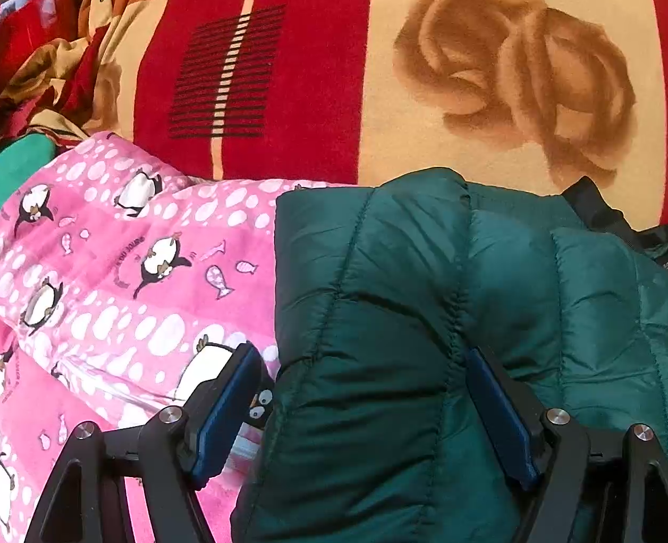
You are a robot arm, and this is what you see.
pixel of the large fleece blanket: column 313, row 55
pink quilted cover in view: True
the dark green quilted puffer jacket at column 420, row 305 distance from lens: 11.2 centimetres
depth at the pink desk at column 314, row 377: Not visible
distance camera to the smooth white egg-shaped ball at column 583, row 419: No smooth white egg-shaped ball visible
